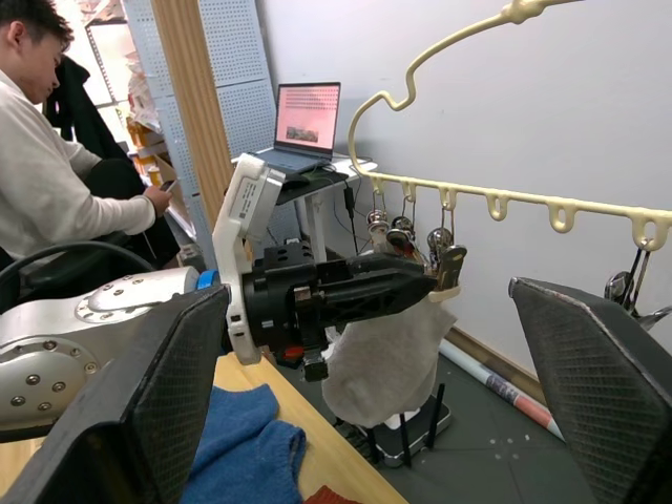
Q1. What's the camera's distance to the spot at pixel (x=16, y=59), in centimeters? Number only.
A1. 89.1

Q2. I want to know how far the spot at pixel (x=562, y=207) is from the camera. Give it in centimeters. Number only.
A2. 18.3

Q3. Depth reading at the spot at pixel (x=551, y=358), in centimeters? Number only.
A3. 8.8

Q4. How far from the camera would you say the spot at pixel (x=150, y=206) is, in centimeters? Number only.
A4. 112.4

